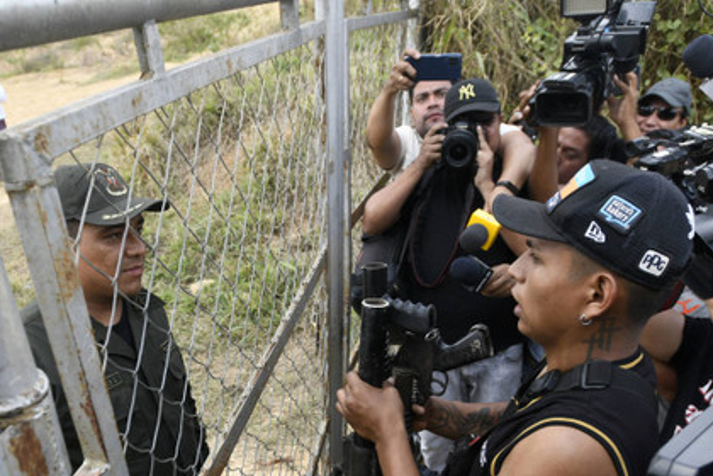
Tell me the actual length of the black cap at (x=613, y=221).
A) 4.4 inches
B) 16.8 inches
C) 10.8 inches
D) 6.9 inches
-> C
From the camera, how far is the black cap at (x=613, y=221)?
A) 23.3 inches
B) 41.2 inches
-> B
